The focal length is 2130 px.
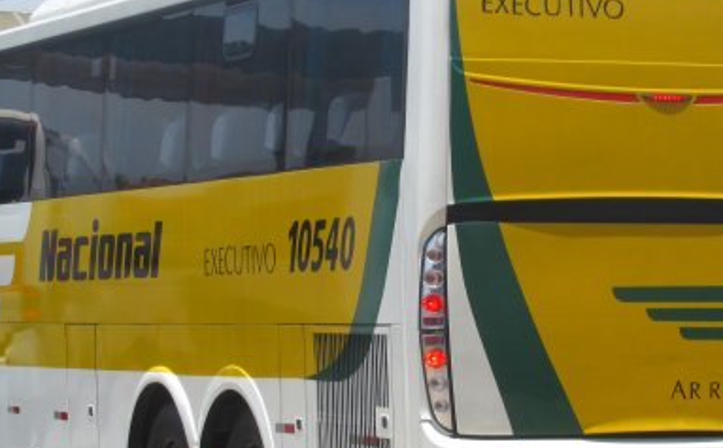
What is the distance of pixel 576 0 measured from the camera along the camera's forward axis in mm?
10371

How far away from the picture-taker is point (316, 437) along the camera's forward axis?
11114mm

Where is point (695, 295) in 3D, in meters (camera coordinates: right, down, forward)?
(1.63, 0.35, 10.41)

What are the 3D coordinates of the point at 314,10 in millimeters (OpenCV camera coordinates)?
(-254, -1150, 11509)

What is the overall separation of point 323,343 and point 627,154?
1912mm

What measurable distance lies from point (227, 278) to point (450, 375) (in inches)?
97.1

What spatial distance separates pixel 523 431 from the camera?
398 inches

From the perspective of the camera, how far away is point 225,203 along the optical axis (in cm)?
1225

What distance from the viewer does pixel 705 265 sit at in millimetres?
10451

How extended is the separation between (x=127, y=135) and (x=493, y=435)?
14.5 feet

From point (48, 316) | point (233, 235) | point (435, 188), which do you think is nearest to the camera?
point (435, 188)

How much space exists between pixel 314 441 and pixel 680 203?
230 centimetres

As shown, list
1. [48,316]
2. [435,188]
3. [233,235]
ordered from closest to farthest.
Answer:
[435,188] < [233,235] < [48,316]

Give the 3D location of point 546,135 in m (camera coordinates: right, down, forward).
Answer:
(0.89, -0.43, 10.26)

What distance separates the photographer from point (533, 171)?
10.2 m

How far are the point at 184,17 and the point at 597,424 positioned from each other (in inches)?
166

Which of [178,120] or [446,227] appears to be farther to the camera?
[178,120]

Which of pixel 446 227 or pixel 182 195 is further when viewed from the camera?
pixel 182 195

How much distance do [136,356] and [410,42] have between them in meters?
3.82

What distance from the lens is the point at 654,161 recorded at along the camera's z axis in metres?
10.4

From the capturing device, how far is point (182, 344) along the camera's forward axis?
41.9 ft

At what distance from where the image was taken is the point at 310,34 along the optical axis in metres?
11.5

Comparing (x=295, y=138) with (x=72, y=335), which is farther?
(x=72, y=335)
